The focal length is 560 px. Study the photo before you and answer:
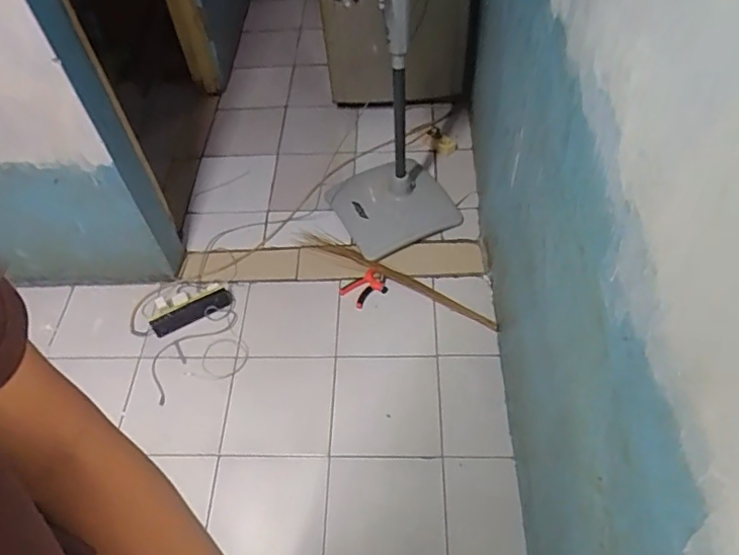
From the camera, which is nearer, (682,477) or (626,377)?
(682,477)

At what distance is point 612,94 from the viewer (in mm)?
792

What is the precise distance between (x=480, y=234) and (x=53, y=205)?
4.047 ft

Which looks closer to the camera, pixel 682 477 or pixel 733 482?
pixel 733 482

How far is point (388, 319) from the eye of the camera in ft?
5.566

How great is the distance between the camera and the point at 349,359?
1616mm

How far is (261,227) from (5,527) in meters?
1.694

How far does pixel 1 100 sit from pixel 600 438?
1.349 meters

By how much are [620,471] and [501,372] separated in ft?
2.537

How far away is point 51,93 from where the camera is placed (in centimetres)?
120.5

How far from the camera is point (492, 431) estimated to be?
147.6 centimetres

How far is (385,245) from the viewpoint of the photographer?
1834 mm

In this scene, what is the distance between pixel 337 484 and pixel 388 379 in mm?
318

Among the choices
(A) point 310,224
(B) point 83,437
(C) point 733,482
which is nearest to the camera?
(B) point 83,437

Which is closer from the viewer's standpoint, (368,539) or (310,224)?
(368,539)

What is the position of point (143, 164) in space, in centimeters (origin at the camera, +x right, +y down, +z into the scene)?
(-62.4, -31.1, 155.6)

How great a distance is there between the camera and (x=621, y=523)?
799mm

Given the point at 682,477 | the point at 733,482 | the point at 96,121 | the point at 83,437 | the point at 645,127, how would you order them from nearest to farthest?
1. the point at 83,437
2. the point at 733,482
3. the point at 682,477
4. the point at 645,127
5. the point at 96,121

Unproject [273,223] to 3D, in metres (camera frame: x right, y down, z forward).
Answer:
(-0.329, -0.185, 1.936)

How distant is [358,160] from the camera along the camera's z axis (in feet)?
6.606

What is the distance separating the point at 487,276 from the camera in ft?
5.781

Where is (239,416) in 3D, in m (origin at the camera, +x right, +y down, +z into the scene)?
(-0.358, 0.383, 1.540)

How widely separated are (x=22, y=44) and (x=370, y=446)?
118.5cm
